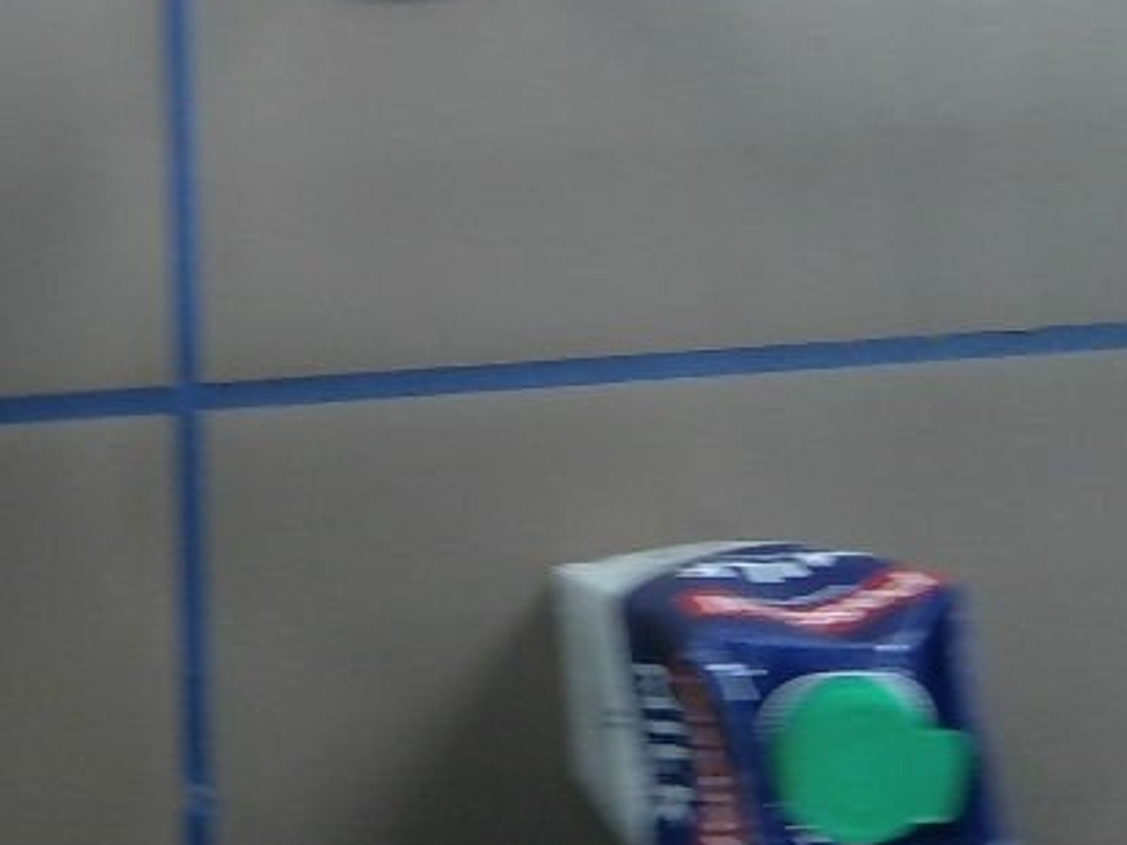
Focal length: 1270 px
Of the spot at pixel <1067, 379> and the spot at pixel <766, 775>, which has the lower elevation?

The spot at pixel <1067, 379>

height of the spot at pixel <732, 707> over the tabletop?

18.1 centimetres

